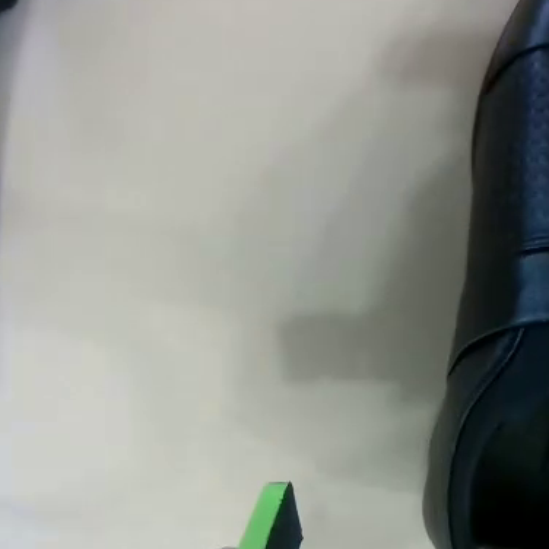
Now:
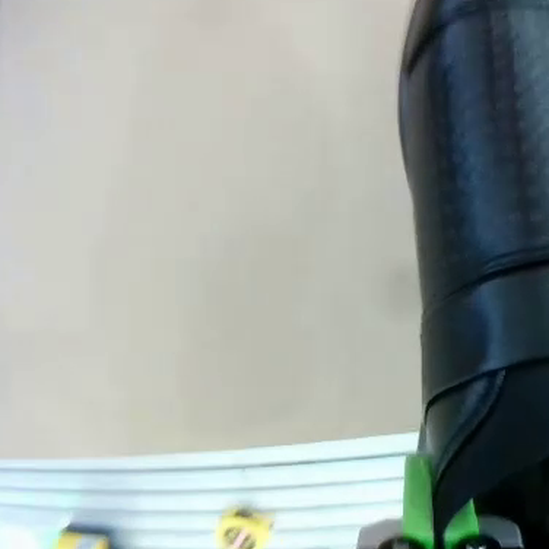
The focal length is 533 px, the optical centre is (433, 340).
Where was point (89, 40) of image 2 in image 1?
[147, 405]
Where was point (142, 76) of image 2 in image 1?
[220, 482]
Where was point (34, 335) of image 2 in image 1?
out of view
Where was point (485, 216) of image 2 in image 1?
moved
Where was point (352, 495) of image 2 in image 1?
out of view
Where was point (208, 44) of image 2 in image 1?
[311, 483]
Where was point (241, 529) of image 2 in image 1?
out of view
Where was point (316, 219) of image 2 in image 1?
out of view
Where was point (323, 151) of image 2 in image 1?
out of view
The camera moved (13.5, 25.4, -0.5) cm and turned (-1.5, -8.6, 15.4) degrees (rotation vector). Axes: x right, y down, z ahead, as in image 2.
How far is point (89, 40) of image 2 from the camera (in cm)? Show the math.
In image 1: (147, 405)
Lens distortion: too large to triangulate
Estimated depth ~ 25.7 cm
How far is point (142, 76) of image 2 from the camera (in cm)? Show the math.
In image 1: (220, 482)
Lens distortion: too large to triangulate
Estimated depth ~ 27.1 cm
